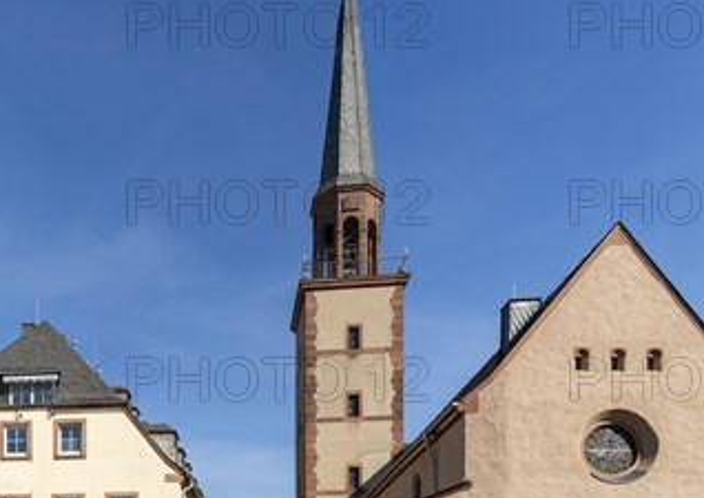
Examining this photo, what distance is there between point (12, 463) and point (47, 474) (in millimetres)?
1434

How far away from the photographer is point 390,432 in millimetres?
45435

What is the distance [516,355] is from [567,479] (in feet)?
14.6

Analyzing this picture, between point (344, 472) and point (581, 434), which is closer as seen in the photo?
point (581, 434)

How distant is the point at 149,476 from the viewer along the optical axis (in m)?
35.2

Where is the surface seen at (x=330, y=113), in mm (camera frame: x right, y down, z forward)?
(-1136, -7229, 52289)

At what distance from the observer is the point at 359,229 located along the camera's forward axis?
159 feet

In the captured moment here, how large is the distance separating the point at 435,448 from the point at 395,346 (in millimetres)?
10332

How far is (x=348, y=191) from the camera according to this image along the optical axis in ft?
159

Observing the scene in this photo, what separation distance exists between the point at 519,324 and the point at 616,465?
916cm

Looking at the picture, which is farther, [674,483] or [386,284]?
[386,284]

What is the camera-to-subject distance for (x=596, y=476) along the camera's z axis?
32.1 m

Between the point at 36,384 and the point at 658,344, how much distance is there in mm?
22825

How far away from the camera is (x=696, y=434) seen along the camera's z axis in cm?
3259

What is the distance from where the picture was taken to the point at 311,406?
4564 cm

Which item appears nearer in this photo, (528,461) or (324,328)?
(528,461)

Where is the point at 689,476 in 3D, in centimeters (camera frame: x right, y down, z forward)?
(1133, 767, 3218)

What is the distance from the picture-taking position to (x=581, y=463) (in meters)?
32.1

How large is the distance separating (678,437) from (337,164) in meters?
23.2

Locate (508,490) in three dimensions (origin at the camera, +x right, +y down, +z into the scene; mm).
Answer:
(5151, 7979, 31578)

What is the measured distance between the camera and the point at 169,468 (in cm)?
3537
